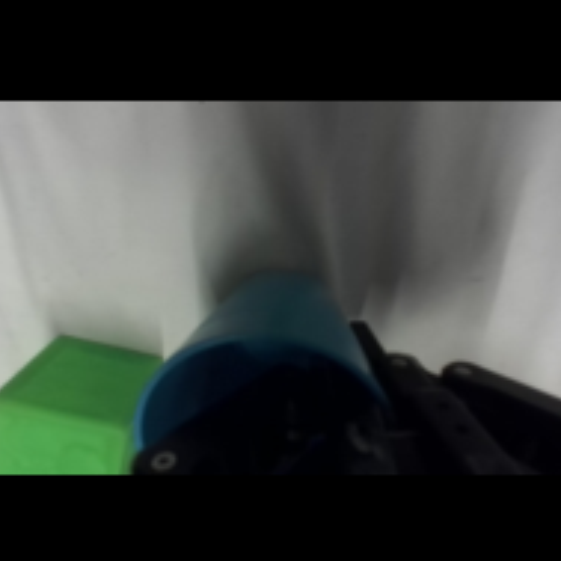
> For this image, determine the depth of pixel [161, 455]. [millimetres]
82 mm
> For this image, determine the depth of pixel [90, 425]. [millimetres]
147 mm
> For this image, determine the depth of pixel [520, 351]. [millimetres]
186 mm
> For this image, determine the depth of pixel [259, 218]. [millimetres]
164 mm
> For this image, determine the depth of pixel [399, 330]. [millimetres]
183 mm
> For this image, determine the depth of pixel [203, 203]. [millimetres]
162 mm
